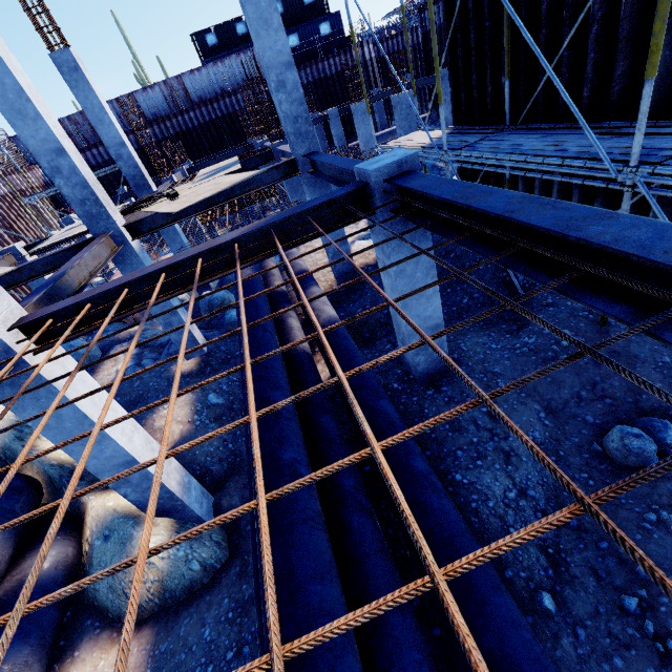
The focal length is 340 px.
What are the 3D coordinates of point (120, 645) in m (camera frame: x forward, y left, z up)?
(0.98, 0.63, -0.91)

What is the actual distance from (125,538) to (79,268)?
4.66m

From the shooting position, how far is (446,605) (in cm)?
83

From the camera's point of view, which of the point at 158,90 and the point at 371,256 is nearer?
the point at 371,256

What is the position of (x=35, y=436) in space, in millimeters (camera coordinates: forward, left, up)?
(2033, 1820, -607)

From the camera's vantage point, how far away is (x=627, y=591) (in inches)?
125

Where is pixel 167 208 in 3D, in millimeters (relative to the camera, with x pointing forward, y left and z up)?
(7633, 3828, 2898)

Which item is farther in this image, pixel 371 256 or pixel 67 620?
pixel 371 256

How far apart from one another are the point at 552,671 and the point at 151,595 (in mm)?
5455

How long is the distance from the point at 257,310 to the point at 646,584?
21.3 feet

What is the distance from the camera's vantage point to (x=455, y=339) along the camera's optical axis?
6.55 m

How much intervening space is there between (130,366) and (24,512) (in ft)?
18.4

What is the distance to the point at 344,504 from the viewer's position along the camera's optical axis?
3.79 m

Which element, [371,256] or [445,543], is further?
[371,256]

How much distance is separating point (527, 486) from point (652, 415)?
176 cm

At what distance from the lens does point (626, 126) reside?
534 cm

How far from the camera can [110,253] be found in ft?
24.4

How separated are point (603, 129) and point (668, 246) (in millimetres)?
5563

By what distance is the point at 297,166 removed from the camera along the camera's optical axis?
27.3 ft

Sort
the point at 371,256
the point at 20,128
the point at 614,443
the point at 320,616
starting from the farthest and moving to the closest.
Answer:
the point at 371,256 > the point at 20,128 > the point at 614,443 > the point at 320,616

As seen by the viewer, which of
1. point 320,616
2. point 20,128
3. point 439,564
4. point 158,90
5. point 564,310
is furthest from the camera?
point 158,90

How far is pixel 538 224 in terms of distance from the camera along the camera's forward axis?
1975 millimetres

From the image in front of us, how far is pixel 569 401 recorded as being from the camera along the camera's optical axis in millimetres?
4684
